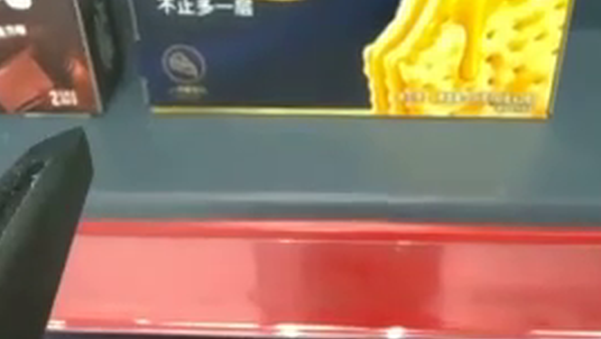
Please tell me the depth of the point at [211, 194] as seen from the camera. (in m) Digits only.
0.253
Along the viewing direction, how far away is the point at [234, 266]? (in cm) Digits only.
24.7
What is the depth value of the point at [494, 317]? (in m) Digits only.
0.246
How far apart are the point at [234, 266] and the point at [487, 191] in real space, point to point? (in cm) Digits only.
9.0
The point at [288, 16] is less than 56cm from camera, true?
Yes
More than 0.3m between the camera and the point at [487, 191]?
No
